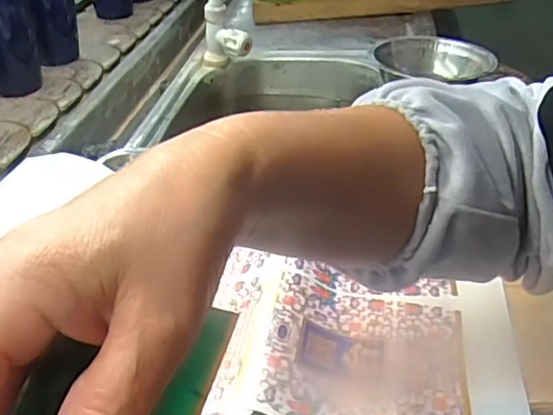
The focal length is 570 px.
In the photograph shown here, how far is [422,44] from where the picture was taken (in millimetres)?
870

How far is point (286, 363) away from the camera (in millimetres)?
408

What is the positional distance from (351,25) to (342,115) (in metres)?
0.958

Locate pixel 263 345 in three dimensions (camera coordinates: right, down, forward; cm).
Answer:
(-1.0, 9.9, 41.5)

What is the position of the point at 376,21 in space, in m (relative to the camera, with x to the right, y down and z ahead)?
(0.195, -0.368, 1.155)

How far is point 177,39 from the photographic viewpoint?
1.108 meters

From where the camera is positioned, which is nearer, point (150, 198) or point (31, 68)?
point (150, 198)

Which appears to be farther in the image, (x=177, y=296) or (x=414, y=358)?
(x=414, y=358)

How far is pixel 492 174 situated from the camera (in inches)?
10.53

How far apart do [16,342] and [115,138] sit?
68.8 cm

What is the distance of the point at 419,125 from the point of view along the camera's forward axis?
263 mm

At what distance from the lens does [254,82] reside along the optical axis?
101.9cm

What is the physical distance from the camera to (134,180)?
0.564ft

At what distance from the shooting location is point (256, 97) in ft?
3.413

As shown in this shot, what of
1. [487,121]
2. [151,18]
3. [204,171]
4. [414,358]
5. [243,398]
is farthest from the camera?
[151,18]

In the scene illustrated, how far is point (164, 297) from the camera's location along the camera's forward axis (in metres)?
0.159

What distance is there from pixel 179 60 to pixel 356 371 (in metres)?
0.823

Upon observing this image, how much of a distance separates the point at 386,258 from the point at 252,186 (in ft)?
0.358

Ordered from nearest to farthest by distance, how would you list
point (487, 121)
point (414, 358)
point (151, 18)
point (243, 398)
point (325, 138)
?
point (325, 138) < point (487, 121) < point (243, 398) < point (414, 358) < point (151, 18)

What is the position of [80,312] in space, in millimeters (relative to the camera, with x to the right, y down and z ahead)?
(-55, 29, 156)

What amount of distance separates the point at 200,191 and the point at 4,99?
0.755 m

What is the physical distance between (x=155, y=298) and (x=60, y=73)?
831mm

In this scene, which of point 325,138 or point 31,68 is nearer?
point 325,138
